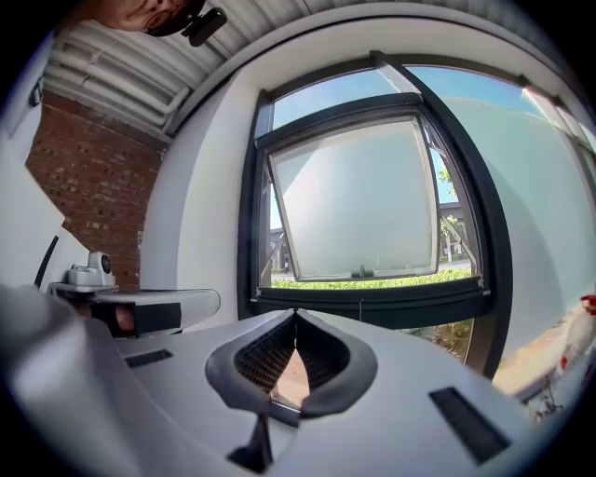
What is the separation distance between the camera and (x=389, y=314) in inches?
13.32

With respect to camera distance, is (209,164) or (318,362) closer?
(318,362)

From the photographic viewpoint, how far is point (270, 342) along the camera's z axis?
0.238 ft

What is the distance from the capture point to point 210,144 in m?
0.47

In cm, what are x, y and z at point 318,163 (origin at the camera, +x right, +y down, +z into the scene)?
(10.7, -40.7, 68.6)

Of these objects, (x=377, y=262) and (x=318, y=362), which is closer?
(x=318, y=362)

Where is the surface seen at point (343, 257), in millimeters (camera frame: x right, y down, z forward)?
(250, 94, 754)

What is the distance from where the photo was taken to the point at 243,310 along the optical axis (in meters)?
0.53

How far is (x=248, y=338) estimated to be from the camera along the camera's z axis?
0.06 m

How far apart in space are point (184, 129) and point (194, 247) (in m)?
0.84

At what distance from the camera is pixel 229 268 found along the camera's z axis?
533 mm

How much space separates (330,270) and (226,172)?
29.02 inches

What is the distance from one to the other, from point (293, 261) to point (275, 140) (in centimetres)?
68.8

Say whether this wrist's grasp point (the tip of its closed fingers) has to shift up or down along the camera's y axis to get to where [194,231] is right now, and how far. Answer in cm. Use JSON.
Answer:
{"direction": "up", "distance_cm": 8.3}

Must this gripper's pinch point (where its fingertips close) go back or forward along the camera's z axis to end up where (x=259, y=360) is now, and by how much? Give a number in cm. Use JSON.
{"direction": "back", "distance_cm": 4.5}

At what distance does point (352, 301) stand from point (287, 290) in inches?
9.00

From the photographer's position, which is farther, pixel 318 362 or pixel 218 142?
pixel 218 142

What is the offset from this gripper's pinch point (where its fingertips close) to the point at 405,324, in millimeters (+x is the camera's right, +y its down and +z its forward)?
(322, 193, 210)

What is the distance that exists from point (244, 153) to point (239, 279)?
647 mm

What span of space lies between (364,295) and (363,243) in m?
0.38

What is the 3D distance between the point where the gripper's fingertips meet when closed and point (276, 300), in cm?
43.5

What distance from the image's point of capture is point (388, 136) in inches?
20.46

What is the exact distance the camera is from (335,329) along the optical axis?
0.07m

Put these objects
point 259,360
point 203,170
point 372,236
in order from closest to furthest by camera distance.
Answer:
point 259,360 → point 203,170 → point 372,236

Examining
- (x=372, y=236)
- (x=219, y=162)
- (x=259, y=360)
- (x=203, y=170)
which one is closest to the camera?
(x=259, y=360)

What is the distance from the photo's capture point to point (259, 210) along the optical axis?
2.044ft

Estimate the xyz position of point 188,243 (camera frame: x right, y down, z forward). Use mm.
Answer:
(-348, 10, 385)
